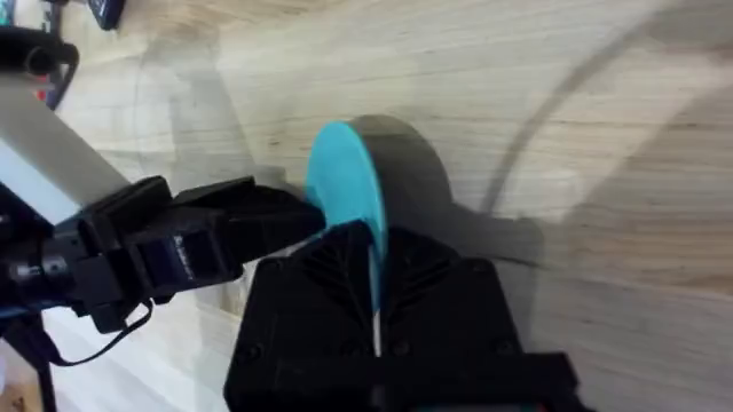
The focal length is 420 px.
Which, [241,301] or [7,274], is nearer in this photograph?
[7,274]

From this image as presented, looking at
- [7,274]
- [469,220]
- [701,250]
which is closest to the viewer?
[701,250]

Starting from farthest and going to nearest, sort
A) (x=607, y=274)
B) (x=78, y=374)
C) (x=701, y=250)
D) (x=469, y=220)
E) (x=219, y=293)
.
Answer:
(x=78, y=374) → (x=219, y=293) → (x=469, y=220) → (x=607, y=274) → (x=701, y=250)

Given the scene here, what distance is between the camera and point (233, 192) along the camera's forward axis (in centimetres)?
26.5

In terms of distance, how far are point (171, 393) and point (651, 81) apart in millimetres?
509

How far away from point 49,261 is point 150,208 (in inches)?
2.31

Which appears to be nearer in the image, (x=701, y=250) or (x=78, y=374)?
(x=701, y=250)

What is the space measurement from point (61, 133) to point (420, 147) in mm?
214

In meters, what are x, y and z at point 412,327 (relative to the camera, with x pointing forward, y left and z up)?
(0.122, -0.012, -0.037)

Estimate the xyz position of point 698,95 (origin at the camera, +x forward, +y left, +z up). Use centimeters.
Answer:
(15.3, -12.0, 3.8)

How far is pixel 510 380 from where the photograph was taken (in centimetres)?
9.8

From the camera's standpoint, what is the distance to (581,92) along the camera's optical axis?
176mm

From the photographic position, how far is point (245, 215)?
0.772 ft

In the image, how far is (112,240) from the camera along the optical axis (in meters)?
0.213

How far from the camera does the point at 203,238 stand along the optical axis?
0.722 feet

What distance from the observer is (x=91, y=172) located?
0.818 ft

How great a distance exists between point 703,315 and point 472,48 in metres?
0.148

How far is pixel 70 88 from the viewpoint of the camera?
49.8cm

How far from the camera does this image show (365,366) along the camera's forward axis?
0.104 m

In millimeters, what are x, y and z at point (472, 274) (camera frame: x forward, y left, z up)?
(143, -34, -25)

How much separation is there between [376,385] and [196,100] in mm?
313

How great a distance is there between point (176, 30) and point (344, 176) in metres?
0.232

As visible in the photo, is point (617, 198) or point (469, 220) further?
point (469, 220)
